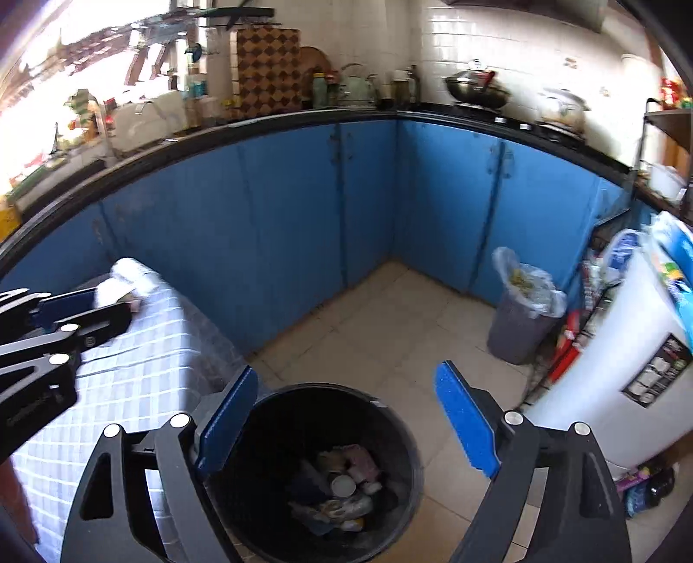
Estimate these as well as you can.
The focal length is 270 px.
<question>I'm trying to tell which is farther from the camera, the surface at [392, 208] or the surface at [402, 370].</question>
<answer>the surface at [392, 208]</answer>
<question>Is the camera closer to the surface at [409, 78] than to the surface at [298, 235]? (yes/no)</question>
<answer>no</answer>
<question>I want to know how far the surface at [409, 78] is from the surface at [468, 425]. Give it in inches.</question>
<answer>approximately 60.1 inches</answer>
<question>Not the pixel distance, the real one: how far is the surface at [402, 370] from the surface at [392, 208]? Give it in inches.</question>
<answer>approximately 28.4 inches</answer>
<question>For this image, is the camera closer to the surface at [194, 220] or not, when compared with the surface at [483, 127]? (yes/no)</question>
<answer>yes</answer>
